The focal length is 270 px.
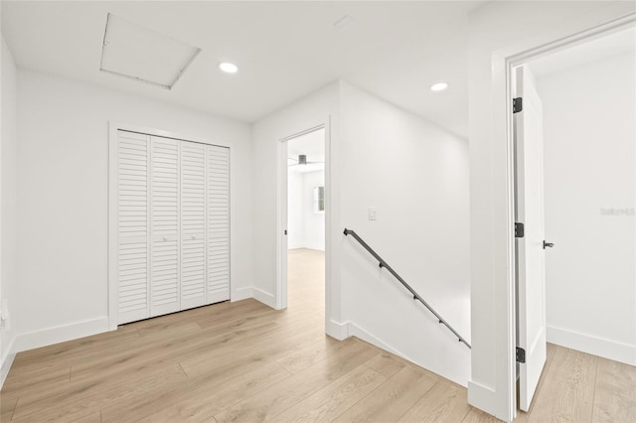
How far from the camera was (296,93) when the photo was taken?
289 cm

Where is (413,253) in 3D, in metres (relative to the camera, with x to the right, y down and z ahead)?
(1.23, 0.54, 3.49)

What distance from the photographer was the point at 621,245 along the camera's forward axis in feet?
7.03

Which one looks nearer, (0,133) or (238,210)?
(0,133)

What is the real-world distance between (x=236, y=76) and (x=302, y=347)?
2545 millimetres

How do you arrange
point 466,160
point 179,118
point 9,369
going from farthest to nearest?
1. point 466,160
2. point 179,118
3. point 9,369

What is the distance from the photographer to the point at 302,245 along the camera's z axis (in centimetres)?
930

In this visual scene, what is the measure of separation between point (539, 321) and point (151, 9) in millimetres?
3291

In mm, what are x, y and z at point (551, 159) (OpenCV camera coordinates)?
(2120, -475, 2465)

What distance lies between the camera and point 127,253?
9.54ft

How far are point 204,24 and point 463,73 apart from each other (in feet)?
7.26

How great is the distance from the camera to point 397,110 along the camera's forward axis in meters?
3.32

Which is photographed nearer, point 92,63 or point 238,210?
point 92,63

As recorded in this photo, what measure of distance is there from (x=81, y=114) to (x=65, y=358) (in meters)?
2.20

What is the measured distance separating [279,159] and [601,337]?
3.42 meters

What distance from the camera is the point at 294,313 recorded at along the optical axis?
10.5ft

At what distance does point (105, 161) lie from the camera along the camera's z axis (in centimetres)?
276

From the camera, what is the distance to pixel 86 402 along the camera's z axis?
171cm

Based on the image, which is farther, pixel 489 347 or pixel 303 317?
pixel 303 317

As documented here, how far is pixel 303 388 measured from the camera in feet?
5.94

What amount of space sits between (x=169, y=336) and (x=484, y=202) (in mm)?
2918

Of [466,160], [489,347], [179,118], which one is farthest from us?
[466,160]

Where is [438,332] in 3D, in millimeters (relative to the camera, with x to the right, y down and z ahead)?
(1601, 1601, 3594)
